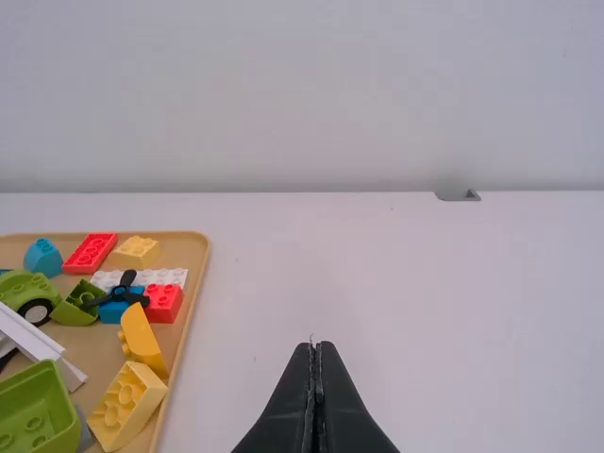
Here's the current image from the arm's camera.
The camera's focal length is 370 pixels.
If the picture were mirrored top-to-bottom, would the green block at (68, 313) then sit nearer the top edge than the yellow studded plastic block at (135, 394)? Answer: No.
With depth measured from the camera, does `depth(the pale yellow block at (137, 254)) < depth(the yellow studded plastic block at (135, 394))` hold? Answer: No.
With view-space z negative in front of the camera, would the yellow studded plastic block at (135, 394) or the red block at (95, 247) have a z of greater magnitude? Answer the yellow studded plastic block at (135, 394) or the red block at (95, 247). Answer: The red block.
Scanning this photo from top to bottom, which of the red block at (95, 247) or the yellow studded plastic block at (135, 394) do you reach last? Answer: The yellow studded plastic block.
